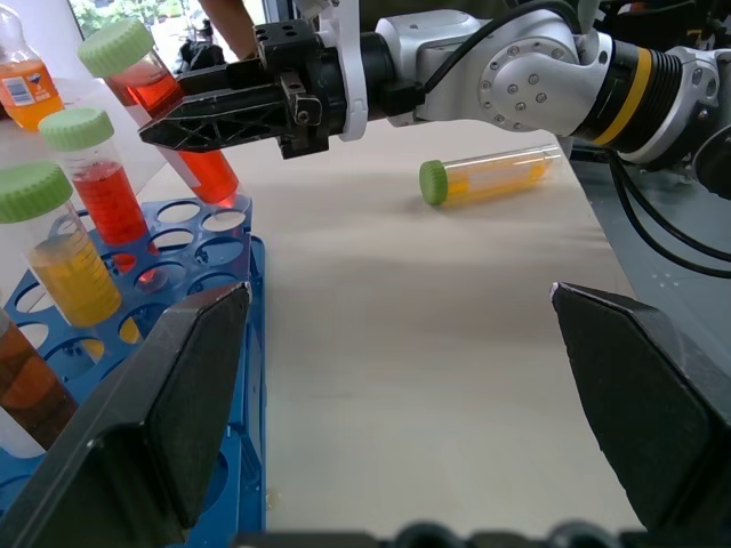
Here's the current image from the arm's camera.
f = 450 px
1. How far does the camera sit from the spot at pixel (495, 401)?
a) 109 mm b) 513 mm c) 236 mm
c
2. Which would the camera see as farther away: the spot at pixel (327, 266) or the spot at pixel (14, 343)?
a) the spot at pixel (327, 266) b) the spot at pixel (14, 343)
a
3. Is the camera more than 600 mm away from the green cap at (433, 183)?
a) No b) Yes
a
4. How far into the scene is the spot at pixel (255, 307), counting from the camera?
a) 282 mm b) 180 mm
a
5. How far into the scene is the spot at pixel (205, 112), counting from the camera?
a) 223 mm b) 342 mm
a
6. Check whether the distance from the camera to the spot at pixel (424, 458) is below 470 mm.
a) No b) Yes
b
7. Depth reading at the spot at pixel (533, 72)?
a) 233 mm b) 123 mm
a
